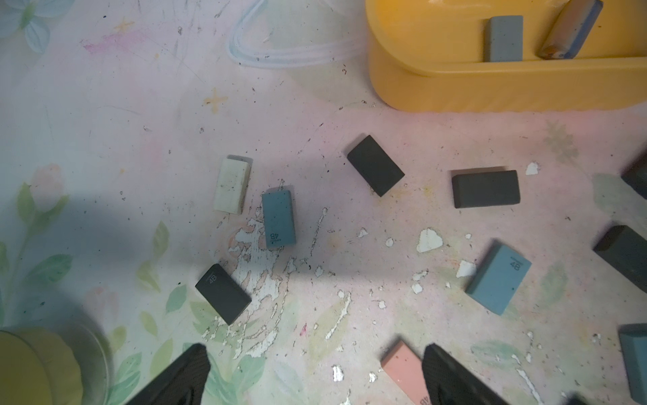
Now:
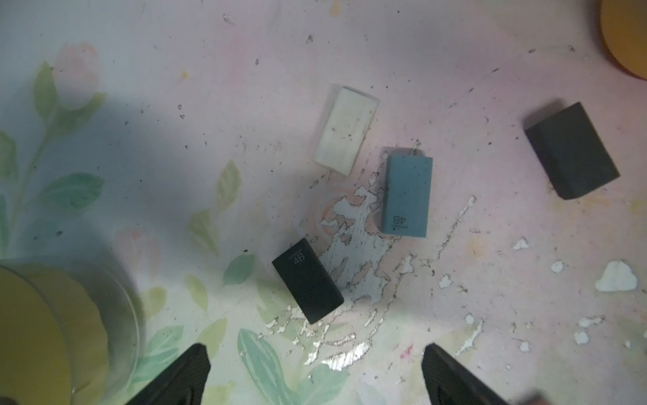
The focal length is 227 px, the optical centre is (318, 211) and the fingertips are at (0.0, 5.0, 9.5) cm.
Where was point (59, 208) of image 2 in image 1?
[40, 284]
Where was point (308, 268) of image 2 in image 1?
[221, 284]
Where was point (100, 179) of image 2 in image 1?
[70, 256]
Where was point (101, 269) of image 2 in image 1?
[75, 323]
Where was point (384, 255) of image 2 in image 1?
[275, 263]
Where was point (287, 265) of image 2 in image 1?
[205, 286]
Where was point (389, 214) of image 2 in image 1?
[267, 234]
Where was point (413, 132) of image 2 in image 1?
[278, 175]
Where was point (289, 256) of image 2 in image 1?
[206, 279]
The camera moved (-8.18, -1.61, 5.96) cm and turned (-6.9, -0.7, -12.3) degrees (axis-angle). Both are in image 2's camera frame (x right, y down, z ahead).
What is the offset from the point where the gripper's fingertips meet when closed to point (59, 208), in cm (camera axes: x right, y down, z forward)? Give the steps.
Same point in image 1: (40, 284)
Lens distortion: small, but non-square pixels can throw off triangulation
Estimated depth ≈ 16.4 cm
Right of the camera = (x − centre x) × depth / focal length = (59 − 318) × 16.4 / 227 = -18.7 cm
Down from the camera = (y − centre y) × depth / focal length = (208 − 211) × 16.4 / 227 = -0.2 cm
From the fingertips = (right, down, depth) − fingertips = (-18.7, -0.2, 16.4) − (0.0, 5.0, 9.5) = (-18.7, -5.2, 6.9) cm
Between the fingers? no
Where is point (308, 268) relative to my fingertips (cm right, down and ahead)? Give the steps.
Same point in image 1: (221, 284)
Lens distortion: small
With the camera's turn undone = (221, 284) rotated by (6.9, 0.7, 12.3) degrees = (217, 234)
Parallax in x = 217 − 308 = -91 px
Pixels from centre = 217 − 318 = -101 px
Depth = (focal length × move right − pixels from centre × move ahead) / parallax = (227 × (-8.18) − (-101) × 5.96) / (-91) = (-1856.86 − (-601.96)) / (-91) = -1254.9 / (-91) = 13.8 cm
Right of the camera ≈ -0.6 cm
Down from the camera ≈ 3.2 cm
From the fingertips = (right, down, depth) − fingertips = (-0.6, 3.2, 13.8) − (0.0, 5.0, 9.5) = (-0.6, -1.8, 4.3) cm
Between the fingers? no
